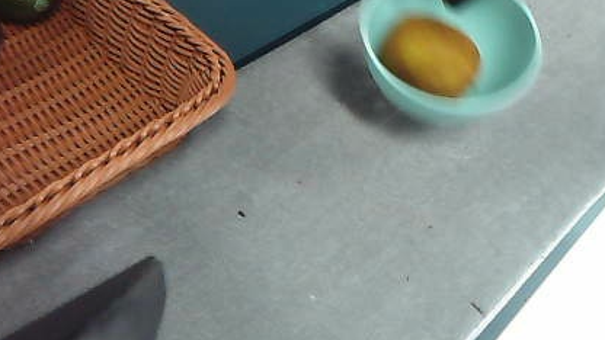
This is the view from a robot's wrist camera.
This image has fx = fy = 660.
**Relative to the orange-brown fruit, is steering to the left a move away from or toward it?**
away from

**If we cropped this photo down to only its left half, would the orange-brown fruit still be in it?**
no

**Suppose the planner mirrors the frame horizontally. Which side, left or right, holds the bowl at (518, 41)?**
left

